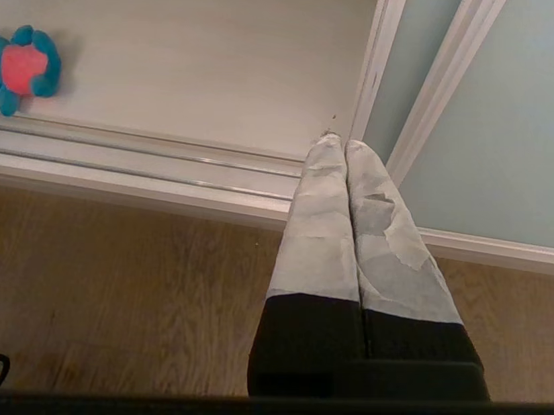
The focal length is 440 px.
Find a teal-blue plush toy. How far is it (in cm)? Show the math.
Pixel: (2, 70)
Opposite edges: (0, 111), (1, 36)
Span in pixels = √((1 - 0)² + (111 - 36)²) = 75 px
Actual span ≈ 11.9 cm
Distance from the camera = focal length × actual span / span in pixels = 440 × 11.9 / 75 = 69.8 cm
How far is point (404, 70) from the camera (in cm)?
40.4
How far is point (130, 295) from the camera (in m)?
0.674
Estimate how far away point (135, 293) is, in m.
0.675
